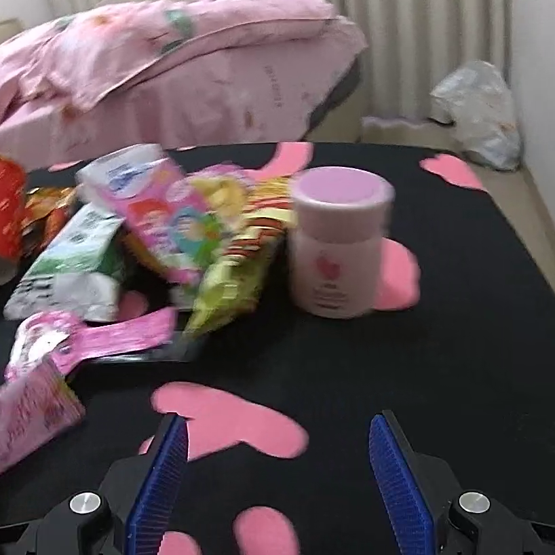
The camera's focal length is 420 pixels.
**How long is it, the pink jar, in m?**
around 0.079 m

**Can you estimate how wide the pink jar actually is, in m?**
around 0.047 m

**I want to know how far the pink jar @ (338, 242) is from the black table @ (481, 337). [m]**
around 0.091 m

